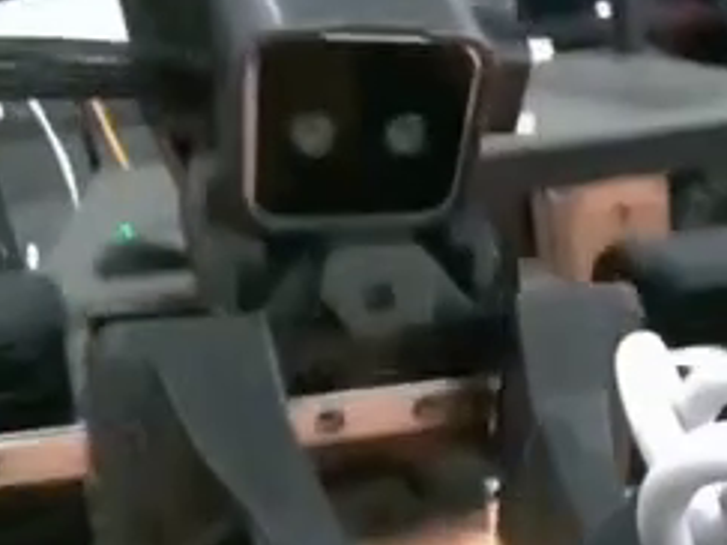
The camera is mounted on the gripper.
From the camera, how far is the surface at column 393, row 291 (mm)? That's 189 millimetres.
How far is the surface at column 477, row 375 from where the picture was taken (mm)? 187 millimetres, roughly.
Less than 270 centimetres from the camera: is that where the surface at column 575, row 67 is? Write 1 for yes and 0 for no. 1
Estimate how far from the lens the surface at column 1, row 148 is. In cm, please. The surface at column 1, row 148 sits about 329.5 centimetres away.
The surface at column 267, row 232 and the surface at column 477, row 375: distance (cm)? It's about 4.8 centimetres.
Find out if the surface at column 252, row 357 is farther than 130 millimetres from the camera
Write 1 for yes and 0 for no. 1
